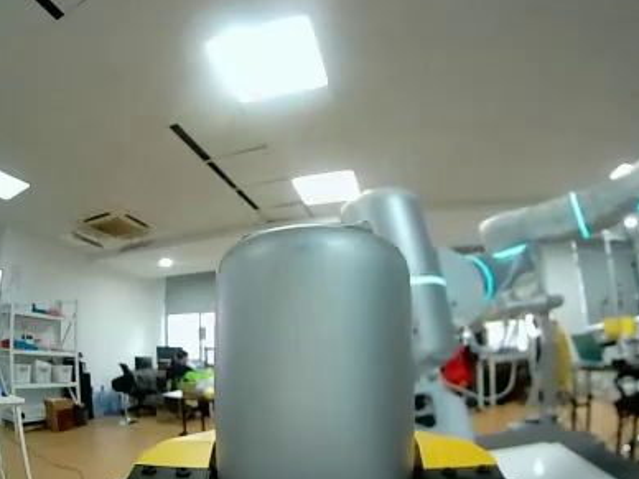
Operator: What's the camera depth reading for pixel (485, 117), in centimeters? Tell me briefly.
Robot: The depth is 246 centimetres.
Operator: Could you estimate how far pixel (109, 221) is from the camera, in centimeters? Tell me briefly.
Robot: 372 centimetres or so.
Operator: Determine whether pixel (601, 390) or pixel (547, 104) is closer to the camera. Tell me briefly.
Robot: The closer one is pixel (547, 104).
